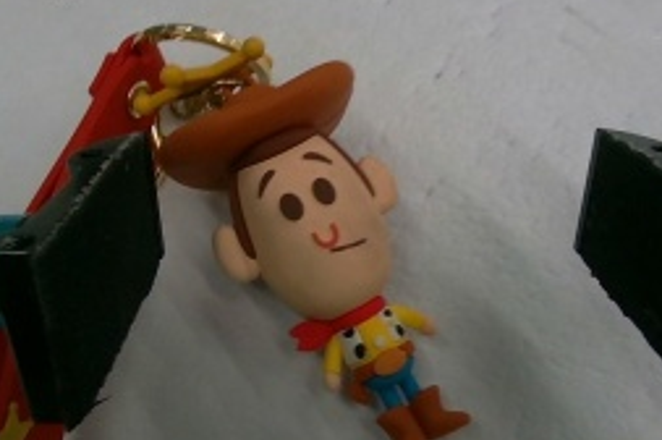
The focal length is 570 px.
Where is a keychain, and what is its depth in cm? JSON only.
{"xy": [302, 242], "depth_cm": 9.6}
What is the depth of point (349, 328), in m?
0.098
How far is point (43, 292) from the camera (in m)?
0.066
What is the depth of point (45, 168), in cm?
12.7
